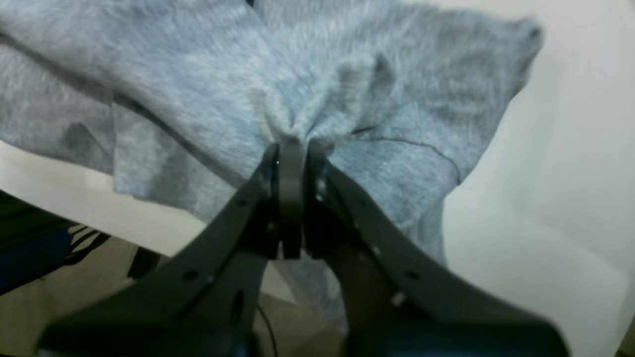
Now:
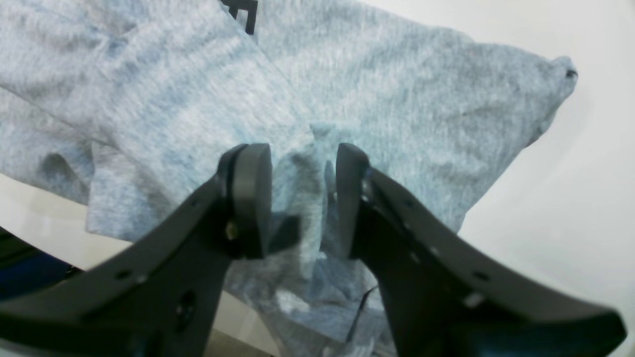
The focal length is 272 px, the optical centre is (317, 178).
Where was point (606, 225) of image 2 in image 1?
[567, 166]
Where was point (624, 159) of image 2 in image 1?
[580, 107]
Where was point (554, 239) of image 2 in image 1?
[522, 180]
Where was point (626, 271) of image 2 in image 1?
[586, 206]
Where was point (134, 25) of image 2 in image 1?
out of view
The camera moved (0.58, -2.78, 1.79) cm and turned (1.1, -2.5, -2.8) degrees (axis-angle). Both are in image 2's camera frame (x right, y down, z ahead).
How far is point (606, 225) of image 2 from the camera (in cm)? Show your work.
In image 1: (567, 166)
Lens distortion: too large to triangulate
Depth ≈ 18.1 cm
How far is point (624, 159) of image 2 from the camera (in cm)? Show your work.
In image 1: (580, 107)
Lens distortion: too large to triangulate
Depth ≈ 17.7 cm
